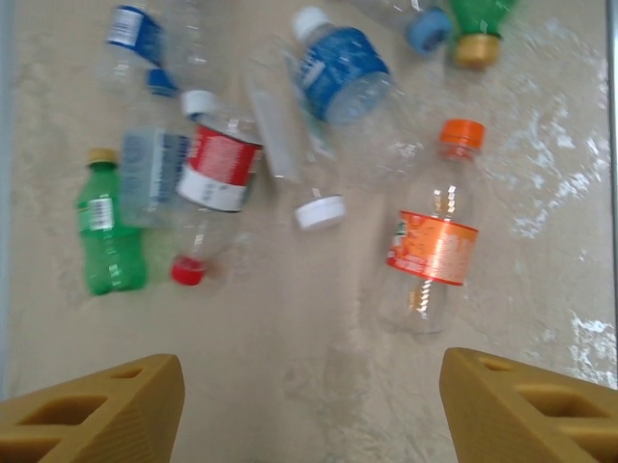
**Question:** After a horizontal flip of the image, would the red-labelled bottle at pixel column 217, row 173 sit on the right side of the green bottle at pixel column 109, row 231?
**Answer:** no

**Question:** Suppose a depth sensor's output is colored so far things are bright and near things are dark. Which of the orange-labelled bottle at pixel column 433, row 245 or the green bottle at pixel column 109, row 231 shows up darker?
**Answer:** the orange-labelled bottle

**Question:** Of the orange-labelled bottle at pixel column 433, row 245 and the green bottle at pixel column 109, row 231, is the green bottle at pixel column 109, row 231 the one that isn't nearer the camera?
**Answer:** yes

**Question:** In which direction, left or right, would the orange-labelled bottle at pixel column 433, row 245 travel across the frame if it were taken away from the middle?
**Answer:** right

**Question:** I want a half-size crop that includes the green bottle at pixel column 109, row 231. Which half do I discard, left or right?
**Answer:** right

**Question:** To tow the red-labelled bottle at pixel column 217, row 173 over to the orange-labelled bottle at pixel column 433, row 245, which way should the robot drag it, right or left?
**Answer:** right

